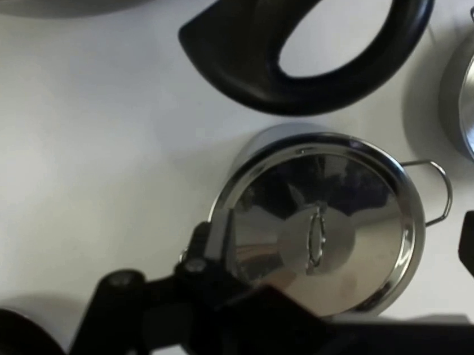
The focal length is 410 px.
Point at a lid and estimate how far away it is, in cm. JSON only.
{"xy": [322, 197], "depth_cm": 18.1}
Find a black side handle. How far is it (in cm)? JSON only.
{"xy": [237, 34], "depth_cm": 12.6}
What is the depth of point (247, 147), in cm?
24.0
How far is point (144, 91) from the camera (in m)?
0.232
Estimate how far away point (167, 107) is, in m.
0.235
